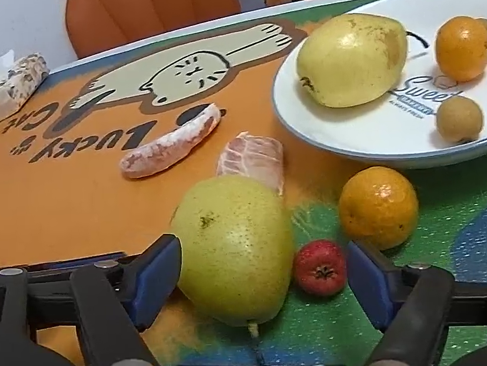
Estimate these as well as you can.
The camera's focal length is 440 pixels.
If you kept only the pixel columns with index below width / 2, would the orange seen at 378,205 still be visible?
No

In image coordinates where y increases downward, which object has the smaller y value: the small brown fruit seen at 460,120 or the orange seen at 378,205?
The small brown fruit

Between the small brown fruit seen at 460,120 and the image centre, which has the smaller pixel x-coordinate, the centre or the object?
The centre

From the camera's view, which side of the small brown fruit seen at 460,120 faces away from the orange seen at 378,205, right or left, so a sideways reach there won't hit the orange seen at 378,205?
Right

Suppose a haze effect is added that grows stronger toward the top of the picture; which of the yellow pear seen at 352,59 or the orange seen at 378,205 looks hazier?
The yellow pear

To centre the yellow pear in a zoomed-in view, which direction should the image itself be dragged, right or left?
Left

